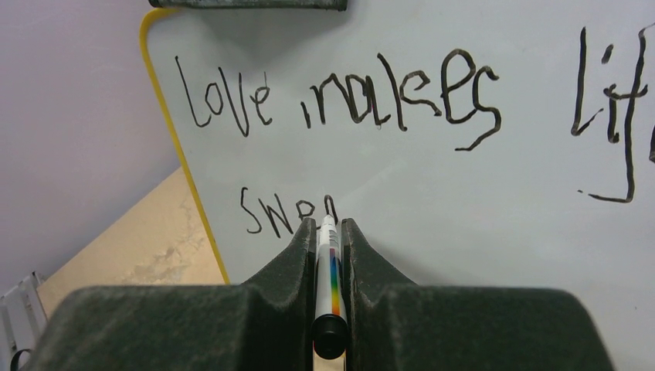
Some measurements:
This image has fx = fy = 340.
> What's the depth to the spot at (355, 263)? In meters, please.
0.095 meters
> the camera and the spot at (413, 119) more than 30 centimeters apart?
no
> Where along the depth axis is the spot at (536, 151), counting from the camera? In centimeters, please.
15.2 centimeters
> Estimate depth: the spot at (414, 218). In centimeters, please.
19.5 centimeters
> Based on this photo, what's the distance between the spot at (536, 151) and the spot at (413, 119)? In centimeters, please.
5.8 centimeters
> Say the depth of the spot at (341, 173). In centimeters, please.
20.4 centimeters
